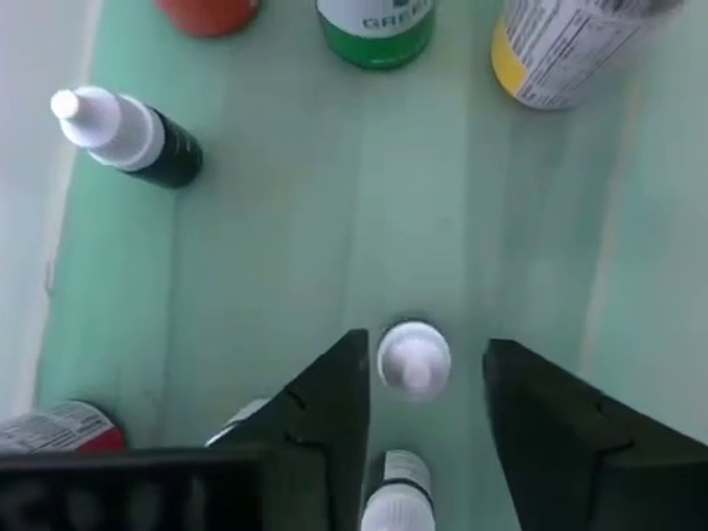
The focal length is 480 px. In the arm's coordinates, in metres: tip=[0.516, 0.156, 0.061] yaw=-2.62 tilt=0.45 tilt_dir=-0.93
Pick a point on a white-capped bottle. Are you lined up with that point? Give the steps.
White-capped bottle: at (415, 356)
Spot straight below the gripper: (432, 353)
Offset right in the picture ≈ -0.004 m
Offset up in the picture ≈ 0.000 m
Picture right, in the arm's axes = (cos(yaw), sin(yaw)) = (cos(-2.62), sin(-2.62)) = (-0.867, -0.498)
Picture up, in the arm's axes = (-sin(yaw), cos(yaw)) = (0.498, -0.867)
Move = offset right * picture right + offset up * picture up = -0.004 * (-0.867, -0.498) + 0.000 * (0.498, -0.867) = (0.003, 0.002) m
New position = tip + move = (0.516, 0.156) + (0.003, 0.002) = (0.519, 0.158) m
Distance to move = sqrt(0.003^2 + 0.002^2) = 0.004 m
Lined up (within 0.02 m)? 0.004 < 0.02, so yes
